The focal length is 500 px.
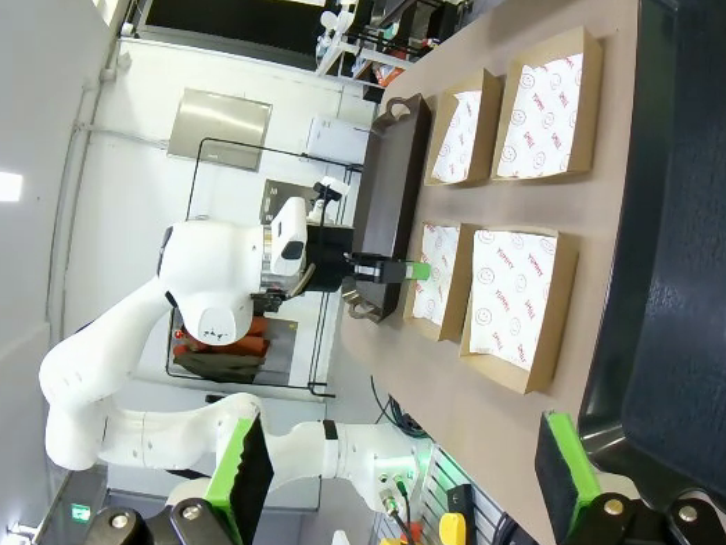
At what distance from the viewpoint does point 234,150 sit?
4.09 metres

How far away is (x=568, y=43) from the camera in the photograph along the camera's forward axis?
16.84 inches

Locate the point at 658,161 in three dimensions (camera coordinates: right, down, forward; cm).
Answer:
(21.5, -8.3, 31.8)

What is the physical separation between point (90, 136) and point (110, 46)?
0.80 meters

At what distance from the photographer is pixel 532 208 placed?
491 mm

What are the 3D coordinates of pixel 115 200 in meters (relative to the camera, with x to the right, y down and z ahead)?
(-2.082, -0.613, 3.862)

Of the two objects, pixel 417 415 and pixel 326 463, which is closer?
pixel 417 415

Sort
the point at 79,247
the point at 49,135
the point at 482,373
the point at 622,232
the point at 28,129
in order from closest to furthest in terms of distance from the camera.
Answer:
the point at 622,232
the point at 482,373
the point at 28,129
the point at 49,135
the point at 79,247

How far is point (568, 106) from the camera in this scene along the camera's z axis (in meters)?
0.43

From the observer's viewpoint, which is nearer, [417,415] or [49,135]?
[417,415]

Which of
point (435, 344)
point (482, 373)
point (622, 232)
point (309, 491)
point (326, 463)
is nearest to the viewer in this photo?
point (622, 232)

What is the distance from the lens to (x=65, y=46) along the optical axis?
2.80 meters

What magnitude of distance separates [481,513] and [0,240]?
305.8 cm

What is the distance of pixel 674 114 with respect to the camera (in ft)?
1.02

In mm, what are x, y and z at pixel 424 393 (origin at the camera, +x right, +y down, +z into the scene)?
(82, 163, 662)

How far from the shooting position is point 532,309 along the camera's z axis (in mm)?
439

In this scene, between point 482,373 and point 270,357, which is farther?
point 270,357

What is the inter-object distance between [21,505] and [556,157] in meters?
4.18

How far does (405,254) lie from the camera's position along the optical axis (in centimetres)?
80.2

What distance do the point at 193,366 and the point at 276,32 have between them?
294.8cm

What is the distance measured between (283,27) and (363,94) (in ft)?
3.13

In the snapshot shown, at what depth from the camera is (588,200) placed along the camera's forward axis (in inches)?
16.05

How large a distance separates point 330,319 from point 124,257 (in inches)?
73.84
